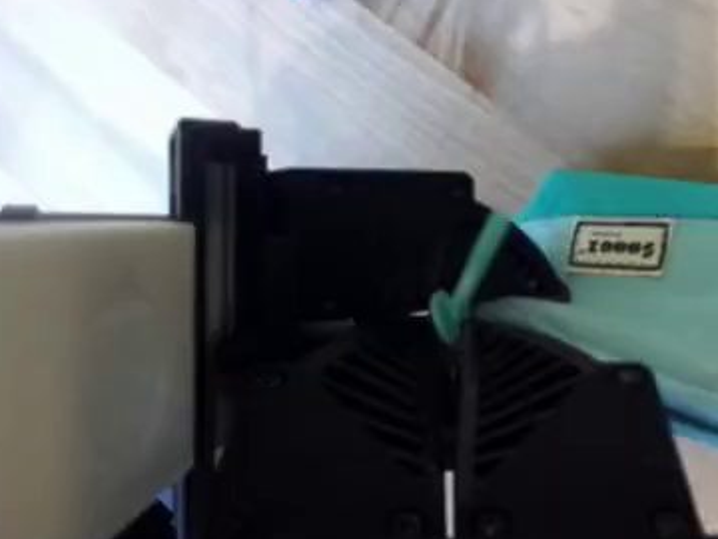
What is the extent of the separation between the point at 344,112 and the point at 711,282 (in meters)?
0.183

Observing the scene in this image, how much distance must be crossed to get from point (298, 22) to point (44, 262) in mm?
241

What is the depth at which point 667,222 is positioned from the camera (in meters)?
0.233

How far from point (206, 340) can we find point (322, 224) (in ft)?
0.140

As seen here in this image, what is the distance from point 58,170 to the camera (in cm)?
46.9

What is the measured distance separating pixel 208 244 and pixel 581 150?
0.551ft

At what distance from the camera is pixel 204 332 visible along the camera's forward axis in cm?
17.4

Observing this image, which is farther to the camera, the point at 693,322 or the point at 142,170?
the point at 142,170

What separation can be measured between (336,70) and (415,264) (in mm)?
162

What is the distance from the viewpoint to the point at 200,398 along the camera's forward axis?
0.177 meters

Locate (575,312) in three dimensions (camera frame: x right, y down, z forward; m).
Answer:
(0.069, 0.014, 0.227)

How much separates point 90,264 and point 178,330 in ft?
0.118

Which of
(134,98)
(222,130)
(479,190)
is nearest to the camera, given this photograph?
(222,130)

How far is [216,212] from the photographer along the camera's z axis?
17.3 cm

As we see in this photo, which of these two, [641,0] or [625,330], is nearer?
[625,330]

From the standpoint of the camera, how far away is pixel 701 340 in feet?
0.686

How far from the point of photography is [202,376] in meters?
0.177

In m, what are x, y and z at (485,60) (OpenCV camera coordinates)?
(0.051, -0.084, 0.290)

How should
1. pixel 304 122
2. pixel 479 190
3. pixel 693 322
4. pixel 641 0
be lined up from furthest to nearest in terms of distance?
pixel 304 122, pixel 479 190, pixel 641 0, pixel 693 322

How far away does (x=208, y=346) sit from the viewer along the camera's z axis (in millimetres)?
174

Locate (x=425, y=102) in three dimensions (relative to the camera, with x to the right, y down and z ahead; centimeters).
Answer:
(2.9, -7.1, 31.2)

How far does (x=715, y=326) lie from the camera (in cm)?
21.1

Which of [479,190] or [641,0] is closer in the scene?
[641,0]
